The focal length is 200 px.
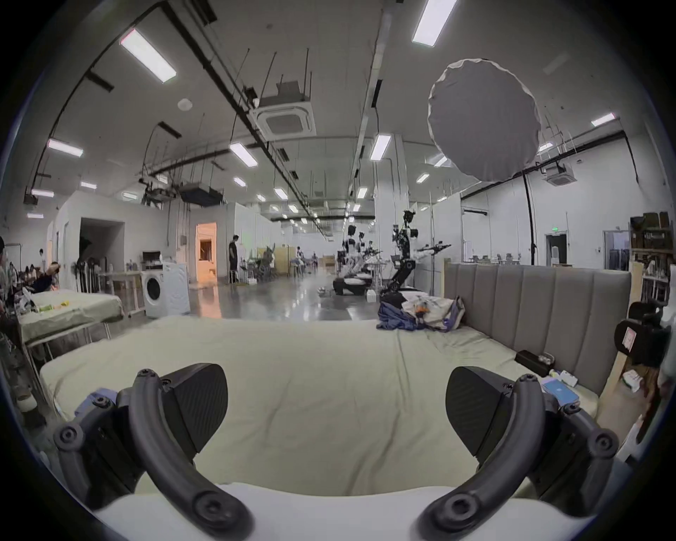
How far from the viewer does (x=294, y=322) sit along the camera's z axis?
1.152 m

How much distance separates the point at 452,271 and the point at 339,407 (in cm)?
101.9

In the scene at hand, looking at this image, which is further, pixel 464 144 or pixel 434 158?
pixel 434 158

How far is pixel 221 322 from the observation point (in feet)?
3.508

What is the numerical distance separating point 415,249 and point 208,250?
699.9 cm

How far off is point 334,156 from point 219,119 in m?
4.197

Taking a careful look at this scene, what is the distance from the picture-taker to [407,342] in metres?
0.837

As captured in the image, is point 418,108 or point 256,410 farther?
point 418,108

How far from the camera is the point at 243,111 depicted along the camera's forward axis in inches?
102.83

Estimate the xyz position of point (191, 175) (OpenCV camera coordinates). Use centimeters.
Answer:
(-540.5, -353.9, 551.0)

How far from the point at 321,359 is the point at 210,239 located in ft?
24.732

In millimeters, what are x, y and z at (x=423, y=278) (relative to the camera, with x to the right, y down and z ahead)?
(1766, 154, 3896)

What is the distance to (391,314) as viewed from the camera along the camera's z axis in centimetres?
113.5

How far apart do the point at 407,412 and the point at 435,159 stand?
8.457 meters

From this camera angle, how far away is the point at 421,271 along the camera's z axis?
155.71 inches

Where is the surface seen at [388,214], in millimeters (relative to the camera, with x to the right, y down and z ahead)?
(1621, -1827, 6158)

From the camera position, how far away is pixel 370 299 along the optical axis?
146.51 inches

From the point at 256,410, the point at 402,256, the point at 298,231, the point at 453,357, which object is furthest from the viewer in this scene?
the point at 298,231

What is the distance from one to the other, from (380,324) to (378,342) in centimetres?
20.6

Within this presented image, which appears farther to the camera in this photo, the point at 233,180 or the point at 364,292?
the point at 233,180

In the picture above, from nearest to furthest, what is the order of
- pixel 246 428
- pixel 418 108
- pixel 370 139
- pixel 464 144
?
pixel 246 428
pixel 464 144
pixel 418 108
pixel 370 139

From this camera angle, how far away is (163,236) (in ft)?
18.206

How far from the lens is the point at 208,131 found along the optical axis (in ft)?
13.484
